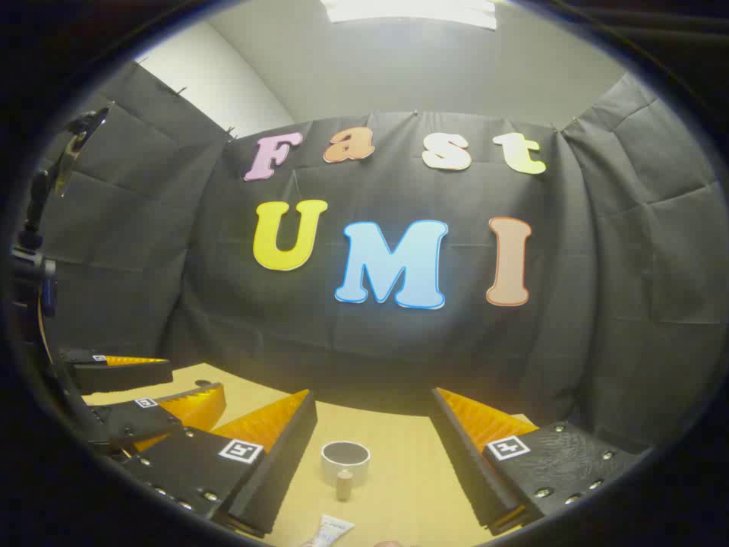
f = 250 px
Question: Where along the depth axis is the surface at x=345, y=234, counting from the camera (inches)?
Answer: It's about 36.3 inches away.

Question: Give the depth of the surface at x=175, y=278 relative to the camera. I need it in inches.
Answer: Roughly 38.8 inches from the viewpoint.

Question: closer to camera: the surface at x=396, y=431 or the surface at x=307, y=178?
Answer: The surface at x=396, y=431 is nearer.

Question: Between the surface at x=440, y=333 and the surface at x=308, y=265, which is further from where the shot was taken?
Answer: The surface at x=308, y=265 is further.

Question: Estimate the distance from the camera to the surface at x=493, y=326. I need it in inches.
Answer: Roughly 26.4 inches.

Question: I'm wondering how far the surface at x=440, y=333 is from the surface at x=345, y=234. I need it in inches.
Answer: Approximately 21.0 inches.

